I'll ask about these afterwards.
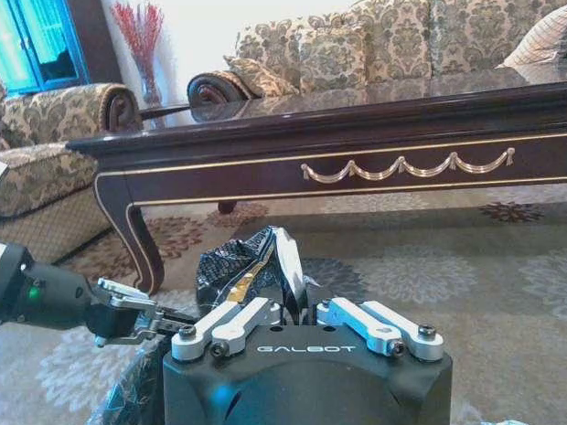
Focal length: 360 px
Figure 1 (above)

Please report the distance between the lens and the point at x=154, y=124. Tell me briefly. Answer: Approximately 1.01 m.
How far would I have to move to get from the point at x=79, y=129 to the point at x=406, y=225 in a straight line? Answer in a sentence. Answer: I'd say 1.49 m.
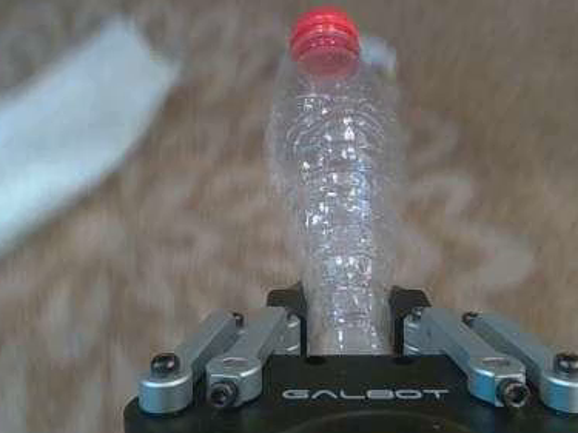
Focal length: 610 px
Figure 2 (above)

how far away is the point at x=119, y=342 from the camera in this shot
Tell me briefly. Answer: Approximately 0.29 m.
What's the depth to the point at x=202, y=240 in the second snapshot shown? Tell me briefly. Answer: 0.32 m.
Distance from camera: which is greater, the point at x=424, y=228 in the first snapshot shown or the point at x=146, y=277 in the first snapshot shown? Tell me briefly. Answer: the point at x=424, y=228 in the first snapshot shown
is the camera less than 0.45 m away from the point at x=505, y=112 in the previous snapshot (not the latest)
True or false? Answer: False.
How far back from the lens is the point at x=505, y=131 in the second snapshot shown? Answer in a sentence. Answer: It's about 0.39 m away.
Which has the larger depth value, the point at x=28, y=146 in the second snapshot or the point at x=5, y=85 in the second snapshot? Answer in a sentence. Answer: The point at x=5, y=85 in the second snapshot lies farther out.
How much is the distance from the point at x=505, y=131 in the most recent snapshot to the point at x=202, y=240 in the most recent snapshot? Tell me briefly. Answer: Somewhere around 0.21 m.
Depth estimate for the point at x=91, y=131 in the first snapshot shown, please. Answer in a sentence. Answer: That's 1.59 m.
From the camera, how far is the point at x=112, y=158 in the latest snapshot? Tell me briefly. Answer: 0.34 m.
